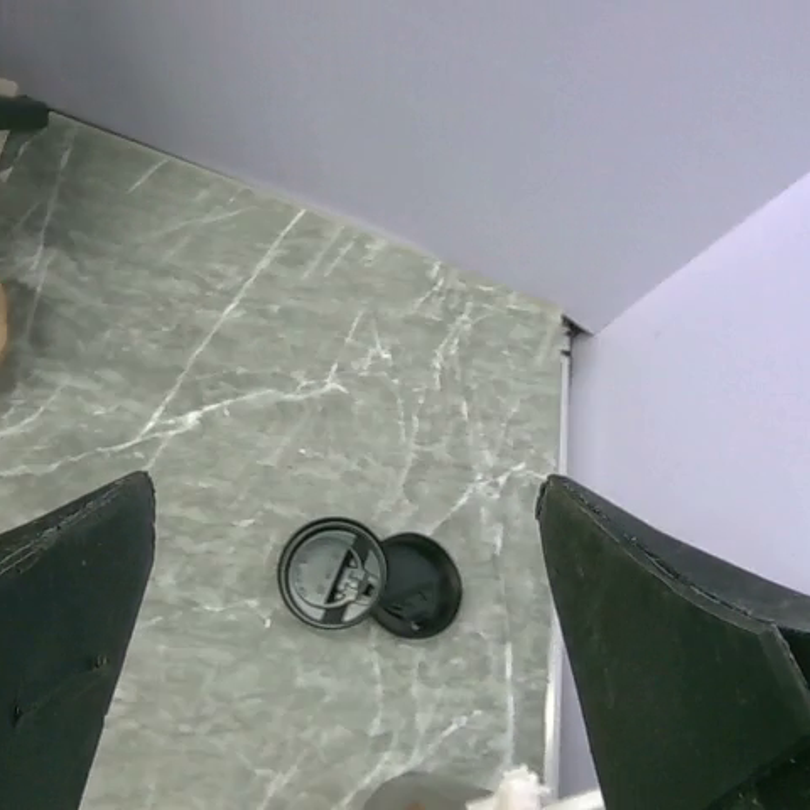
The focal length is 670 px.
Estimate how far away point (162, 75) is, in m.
0.615
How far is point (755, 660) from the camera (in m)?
0.065
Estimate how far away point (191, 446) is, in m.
0.575
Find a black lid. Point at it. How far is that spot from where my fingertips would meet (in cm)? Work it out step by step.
Where the fingertips would meet: pixel (346, 483), depth ≈ 14.9 cm
Black lid: pixel (419, 603), depth ≈ 57.5 cm
Ahead = object depth - fingertip depth = 57.5 - 14.9 = 42.6 cm
Right of the fingertips ≈ 4.7 cm
Down from the fingertips ≈ 15.7 cm
Total distance = √(ahead² + right² + down²) = √(42.6² + 4.7² + 15.7²) = 45.6 cm
